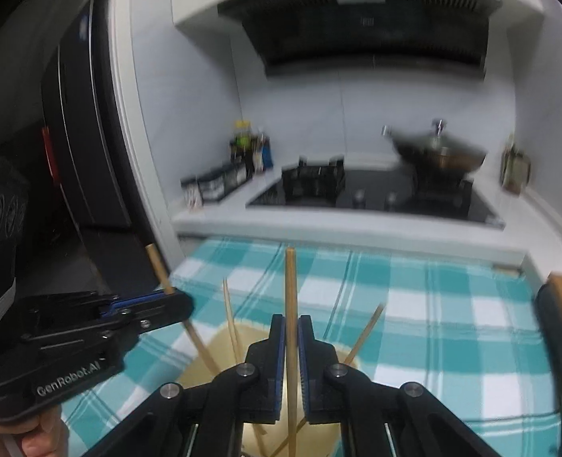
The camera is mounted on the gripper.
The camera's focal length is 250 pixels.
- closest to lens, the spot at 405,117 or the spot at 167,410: spot at 167,410
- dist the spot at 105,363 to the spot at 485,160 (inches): 47.3
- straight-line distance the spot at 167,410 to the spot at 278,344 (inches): 2.4
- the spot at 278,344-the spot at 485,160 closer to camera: spot at 278,344
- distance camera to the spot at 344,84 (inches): 33.9
